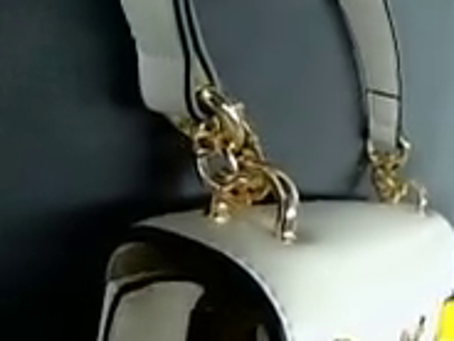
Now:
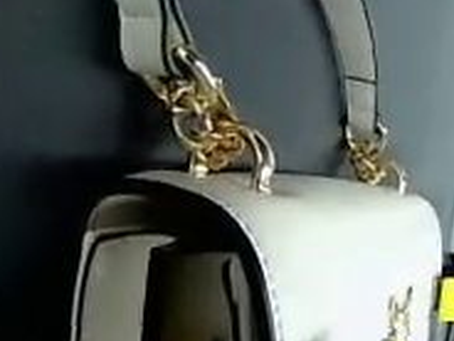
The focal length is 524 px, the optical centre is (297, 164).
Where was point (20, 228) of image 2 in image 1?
[38, 261]
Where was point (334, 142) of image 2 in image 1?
[354, 156]
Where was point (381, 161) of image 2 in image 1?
[402, 179]
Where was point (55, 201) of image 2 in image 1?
[73, 231]
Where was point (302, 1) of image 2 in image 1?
[322, 8]
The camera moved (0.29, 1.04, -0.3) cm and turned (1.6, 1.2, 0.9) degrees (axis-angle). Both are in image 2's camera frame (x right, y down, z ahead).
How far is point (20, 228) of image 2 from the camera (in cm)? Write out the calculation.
Same point in image 1: (38, 261)
Lens distortion: too large to triangulate
Depth by eye ≈ 10.1 cm
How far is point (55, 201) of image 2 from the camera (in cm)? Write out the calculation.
Same point in image 1: (73, 231)
Lens distortion: too large to triangulate
Depth by eye ≈ 11.0 cm
